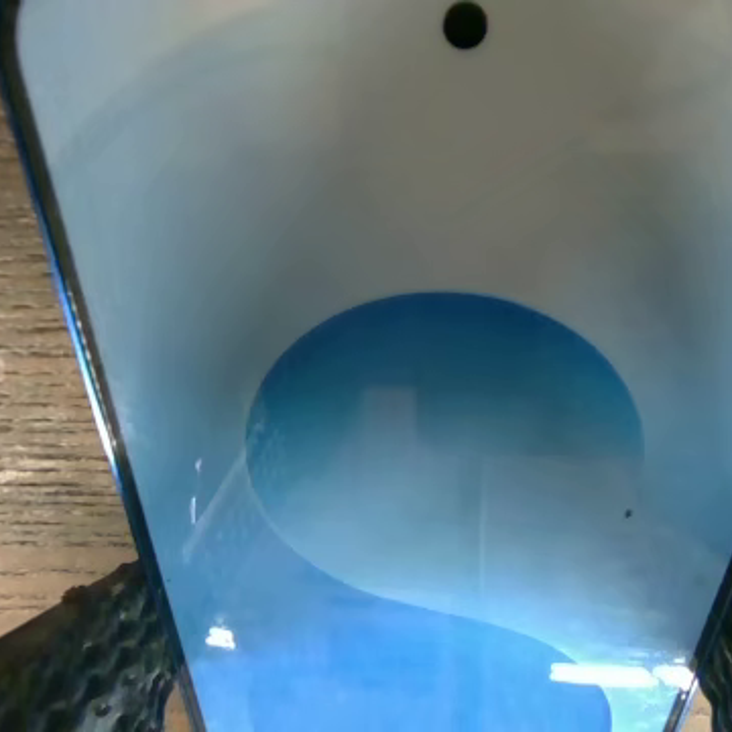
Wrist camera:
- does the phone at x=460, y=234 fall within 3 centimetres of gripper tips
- nope
